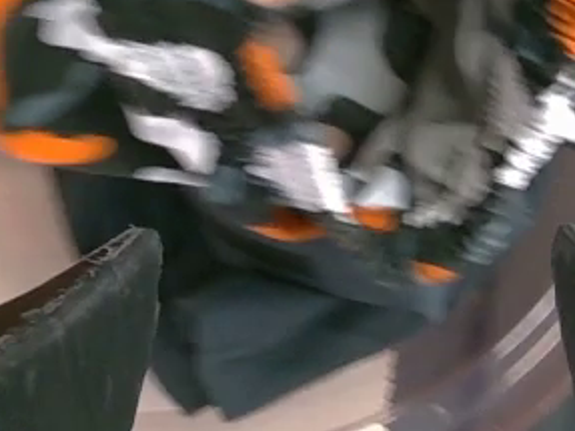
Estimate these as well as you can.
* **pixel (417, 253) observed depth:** 18.8 centimetres.
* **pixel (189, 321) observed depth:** 27.3 centimetres.
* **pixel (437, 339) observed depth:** 26.2 centimetres.
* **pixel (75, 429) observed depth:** 11.2 centimetres.
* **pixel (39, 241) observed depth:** 33.2 centimetres.
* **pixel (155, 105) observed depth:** 16.7 centimetres.
